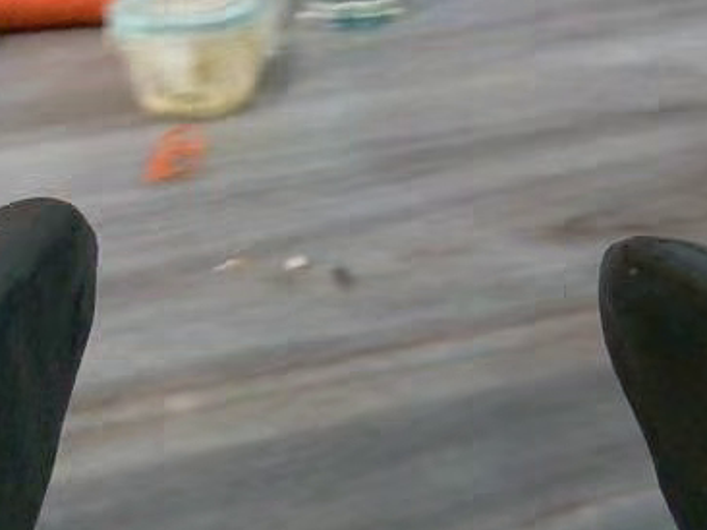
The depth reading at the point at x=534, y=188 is 0.262 m.
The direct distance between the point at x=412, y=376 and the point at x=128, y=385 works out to 0.069 m.
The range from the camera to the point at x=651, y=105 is 0.311 m.
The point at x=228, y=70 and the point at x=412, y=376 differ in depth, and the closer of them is the point at x=412, y=376.
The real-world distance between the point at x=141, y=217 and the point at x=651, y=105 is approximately 0.201 m.
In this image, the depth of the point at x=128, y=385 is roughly 0.190 m.
